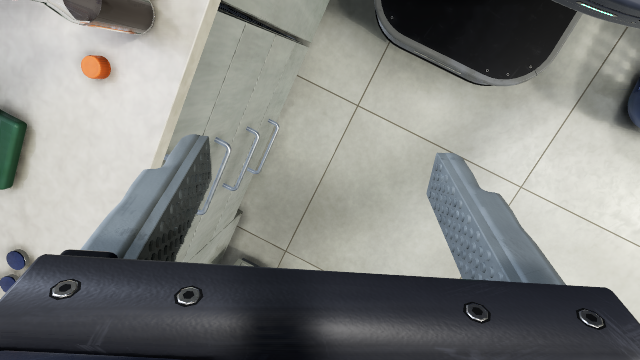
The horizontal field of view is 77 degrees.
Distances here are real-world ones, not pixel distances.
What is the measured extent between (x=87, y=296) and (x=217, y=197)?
3.241 feet

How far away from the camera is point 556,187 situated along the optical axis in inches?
50.55

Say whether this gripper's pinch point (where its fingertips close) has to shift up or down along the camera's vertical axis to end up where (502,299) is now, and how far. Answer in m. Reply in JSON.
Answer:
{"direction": "down", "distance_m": 0.028}

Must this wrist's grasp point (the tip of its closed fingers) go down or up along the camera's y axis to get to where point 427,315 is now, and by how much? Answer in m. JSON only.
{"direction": "down", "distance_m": 0.029}

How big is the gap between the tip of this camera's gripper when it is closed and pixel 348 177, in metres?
1.223

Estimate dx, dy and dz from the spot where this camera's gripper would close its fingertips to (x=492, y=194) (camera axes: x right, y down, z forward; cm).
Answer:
(5.6, 1.1, -3.1)

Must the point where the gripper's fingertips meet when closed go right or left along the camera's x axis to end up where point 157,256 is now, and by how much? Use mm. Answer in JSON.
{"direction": "left", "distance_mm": 44}

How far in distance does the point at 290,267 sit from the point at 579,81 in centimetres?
111.6

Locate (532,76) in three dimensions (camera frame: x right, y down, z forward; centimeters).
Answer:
(52.1, -25.4, 99.1)

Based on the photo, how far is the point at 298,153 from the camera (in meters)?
1.390

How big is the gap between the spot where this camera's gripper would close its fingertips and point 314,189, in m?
1.249

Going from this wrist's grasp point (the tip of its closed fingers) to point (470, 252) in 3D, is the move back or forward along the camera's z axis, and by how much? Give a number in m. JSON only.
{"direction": "back", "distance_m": 0.042}

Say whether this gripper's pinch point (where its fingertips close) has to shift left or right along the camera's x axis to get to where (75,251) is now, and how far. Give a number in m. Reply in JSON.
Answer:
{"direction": "left", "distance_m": 0.055}

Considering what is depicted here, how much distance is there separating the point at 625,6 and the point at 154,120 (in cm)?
51.9

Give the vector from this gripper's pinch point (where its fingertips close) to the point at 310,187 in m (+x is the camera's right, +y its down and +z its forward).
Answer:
(-0.034, 0.032, 1.249)

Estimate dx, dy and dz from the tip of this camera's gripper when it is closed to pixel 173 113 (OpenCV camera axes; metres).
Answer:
(-0.183, -0.077, 0.338)

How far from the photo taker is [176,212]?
123 millimetres

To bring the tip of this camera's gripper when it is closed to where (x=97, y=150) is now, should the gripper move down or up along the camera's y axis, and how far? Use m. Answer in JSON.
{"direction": "up", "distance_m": 0.032}

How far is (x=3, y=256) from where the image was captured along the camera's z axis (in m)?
0.585

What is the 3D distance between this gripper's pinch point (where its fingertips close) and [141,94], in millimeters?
406
